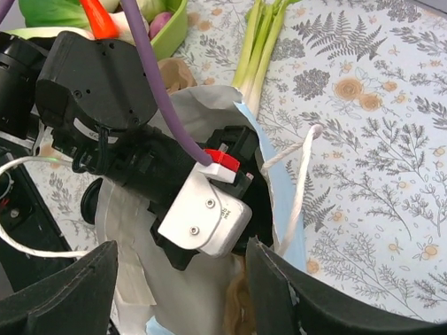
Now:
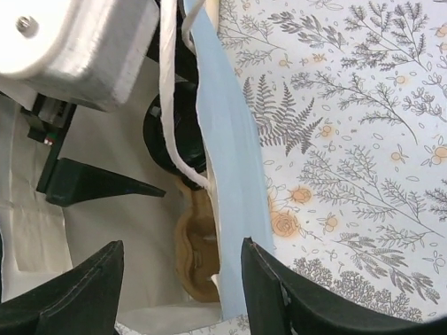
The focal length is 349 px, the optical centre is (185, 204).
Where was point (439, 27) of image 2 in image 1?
[436, 148]
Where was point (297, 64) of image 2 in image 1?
[319, 156]
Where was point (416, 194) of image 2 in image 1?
[406, 282]
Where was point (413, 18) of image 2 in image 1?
[417, 137]
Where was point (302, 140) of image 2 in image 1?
[316, 220]
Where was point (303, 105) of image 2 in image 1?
[320, 191]
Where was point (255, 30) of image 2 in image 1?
[287, 122]
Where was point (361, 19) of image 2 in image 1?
[375, 130]
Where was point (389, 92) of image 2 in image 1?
[392, 193]
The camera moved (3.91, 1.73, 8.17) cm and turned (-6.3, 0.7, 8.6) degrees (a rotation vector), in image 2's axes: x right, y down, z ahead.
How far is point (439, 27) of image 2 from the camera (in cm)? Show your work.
Match in image 1: (436, 148)
Lens distortion: small
Without the rotation = (436, 148) rotated by (6.3, -0.7, -8.6) degrees = (423, 71)
Parallax in y = 71 - 27 = 44 px
Pixels from centre = 71 - 204 = -133 px
Depth = (focal length × move down - pixels from centre × move ahead) / parallax = (349 × 1.73 - (-133) × 8.17) / 44 = (603.77 - (-1086.61)) / 44 = 1690.38 / 44 = 38.4 cm
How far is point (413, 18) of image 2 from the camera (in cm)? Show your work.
Match in image 1: (417, 137)
Lens distortion: small
Without the rotation = (417, 137) rotated by (6.3, -0.7, -8.6) degrees = (403, 62)
Parallax in y = 62 - 18 = 44 px
Pixels from centre = 62 - 204 = -142 px
Depth = (focal length × move down - pixels from centre × move ahead) / parallax = (349 × 1.73 - (-142) × 8.17) / 44 = (603.77 - (-1160.14)) / 44 = 1763.91 / 44 = 40.1 cm
